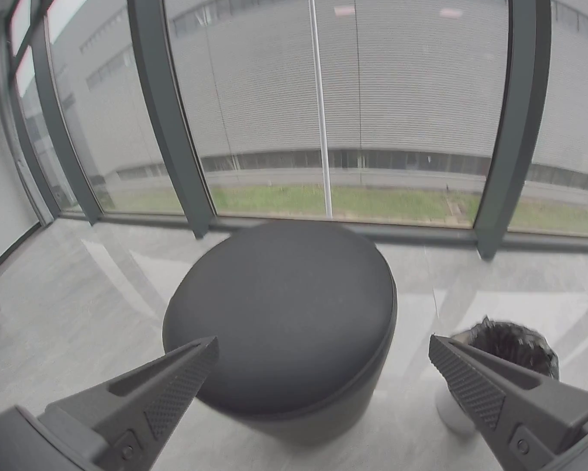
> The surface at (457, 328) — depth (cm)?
59.8cm.
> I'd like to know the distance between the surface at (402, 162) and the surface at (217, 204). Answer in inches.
41.2in.
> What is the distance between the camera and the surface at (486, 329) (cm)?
35.3cm.
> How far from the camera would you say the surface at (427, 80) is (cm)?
63.2cm.
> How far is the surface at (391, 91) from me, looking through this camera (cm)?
70.9cm.
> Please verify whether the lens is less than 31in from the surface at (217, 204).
Nope.
